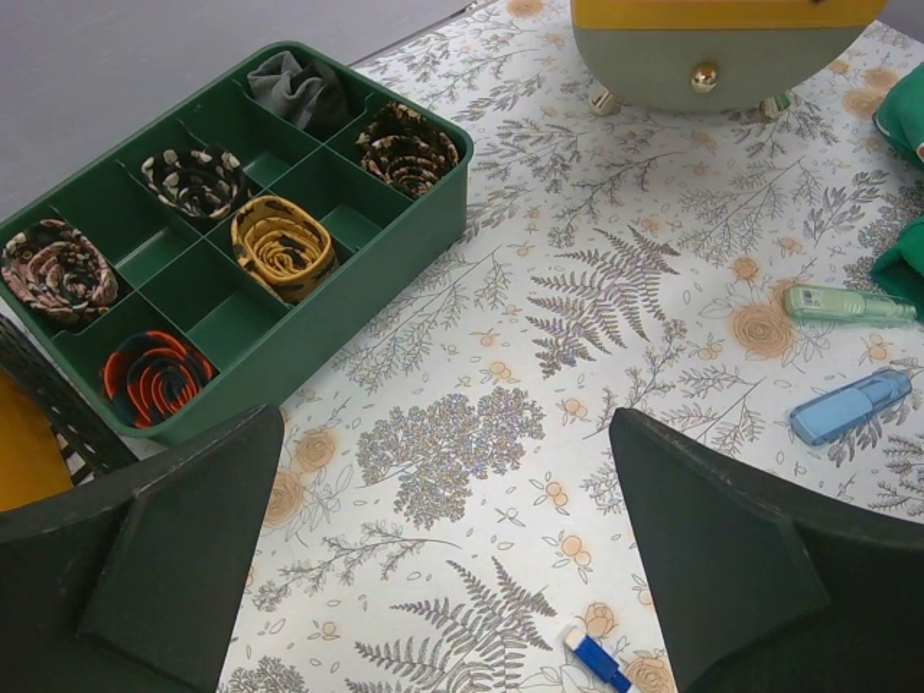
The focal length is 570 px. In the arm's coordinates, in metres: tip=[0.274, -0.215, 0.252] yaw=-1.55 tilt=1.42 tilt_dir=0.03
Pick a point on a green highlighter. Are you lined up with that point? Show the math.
Green highlighter: at (806, 302)
Going straight down, the gripper lands at: (469, 576)
Error right in the image: about 0.246 m
Error up in the image: about 0.179 m
Image right, in the arm's axes = (cos(yaw), sin(yaw)) = (cos(-1.55), sin(-1.55)) = (0.021, -1.000)
Image up, in the arm's axes = (-sin(yaw), cos(yaw)) = (1.000, 0.021)
Move = error right * image right + error up * image up = 0.246 * (0.021, -1.000) + 0.179 * (1.000, 0.021) = (0.184, -0.242) m
New position = tip + move = (0.274, -0.215) + (0.184, -0.242) = (0.458, -0.457) m
Length of the move = sqrt(0.184^2 + (-0.242)^2) = 0.304 m
Lined up (within 0.02 m)? 0.304 >= 0.02, so no
